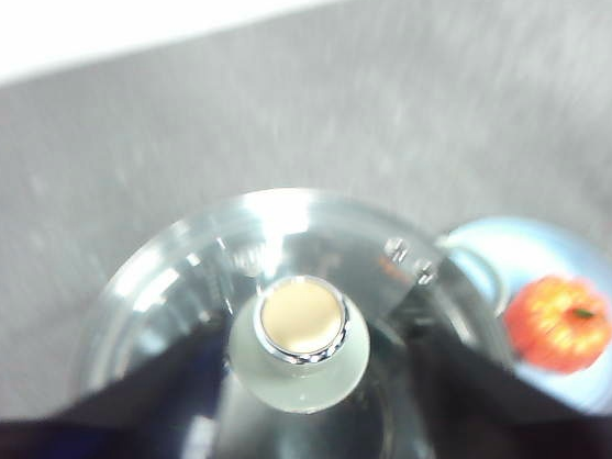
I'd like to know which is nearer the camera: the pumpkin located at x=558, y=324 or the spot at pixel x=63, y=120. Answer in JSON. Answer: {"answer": "pumpkin located at x=558, y=324"}
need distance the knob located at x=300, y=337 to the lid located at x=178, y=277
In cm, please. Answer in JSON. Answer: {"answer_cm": 13.3}
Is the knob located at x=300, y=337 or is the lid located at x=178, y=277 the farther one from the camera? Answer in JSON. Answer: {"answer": "lid"}
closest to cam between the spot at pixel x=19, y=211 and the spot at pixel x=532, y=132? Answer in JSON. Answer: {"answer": "spot at pixel x=19, y=211"}
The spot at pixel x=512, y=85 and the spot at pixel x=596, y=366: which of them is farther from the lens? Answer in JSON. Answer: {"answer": "spot at pixel x=512, y=85"}
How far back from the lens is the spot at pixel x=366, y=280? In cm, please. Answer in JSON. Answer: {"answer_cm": 33.8}
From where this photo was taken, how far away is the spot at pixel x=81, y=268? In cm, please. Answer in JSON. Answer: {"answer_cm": 48.2}
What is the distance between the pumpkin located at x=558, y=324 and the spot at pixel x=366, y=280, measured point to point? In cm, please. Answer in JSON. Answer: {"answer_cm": 17.9}
